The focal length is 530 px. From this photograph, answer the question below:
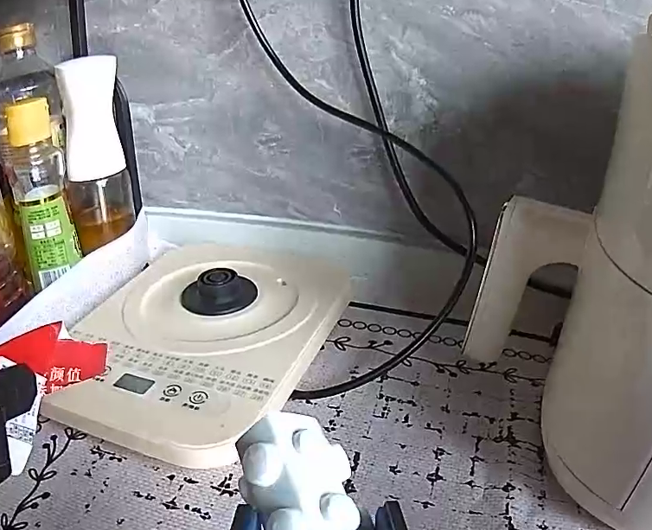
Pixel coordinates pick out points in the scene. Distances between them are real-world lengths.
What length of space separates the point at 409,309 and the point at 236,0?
292 mm

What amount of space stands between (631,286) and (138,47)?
1.384 ft

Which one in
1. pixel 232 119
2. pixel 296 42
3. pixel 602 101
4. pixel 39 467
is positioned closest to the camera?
pixel 39 467

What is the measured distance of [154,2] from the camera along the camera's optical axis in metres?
0.405

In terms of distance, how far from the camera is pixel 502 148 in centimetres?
38.4

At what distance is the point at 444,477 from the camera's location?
0.897 ft

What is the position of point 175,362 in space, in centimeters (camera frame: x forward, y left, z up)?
(31.9, 9.4, -5.9)

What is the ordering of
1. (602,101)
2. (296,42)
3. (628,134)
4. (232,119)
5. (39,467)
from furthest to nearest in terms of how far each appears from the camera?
(232,119)
(296,42)
(602,101)
(39,467)
(628,134)

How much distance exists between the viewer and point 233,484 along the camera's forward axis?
267mm

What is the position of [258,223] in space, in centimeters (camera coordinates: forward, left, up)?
(46.5, 5.9, 3.7)

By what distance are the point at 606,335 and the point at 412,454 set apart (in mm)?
131

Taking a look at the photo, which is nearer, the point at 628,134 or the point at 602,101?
the point at 628,134

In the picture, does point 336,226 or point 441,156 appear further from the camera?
point 336,226

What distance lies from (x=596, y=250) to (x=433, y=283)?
0.190 meters

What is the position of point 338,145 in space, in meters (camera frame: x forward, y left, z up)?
(0.422, -0.010, 0.097)

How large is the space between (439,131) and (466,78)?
1.89 inches

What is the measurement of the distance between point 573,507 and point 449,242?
0.223 m

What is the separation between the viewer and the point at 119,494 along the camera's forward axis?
257 millimetres

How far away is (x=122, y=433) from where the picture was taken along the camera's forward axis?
267mm

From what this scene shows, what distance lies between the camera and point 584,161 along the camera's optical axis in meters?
0.367

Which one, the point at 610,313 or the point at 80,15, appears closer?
the point at 610,313

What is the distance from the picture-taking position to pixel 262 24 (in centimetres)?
39.3

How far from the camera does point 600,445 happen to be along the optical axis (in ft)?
0.739
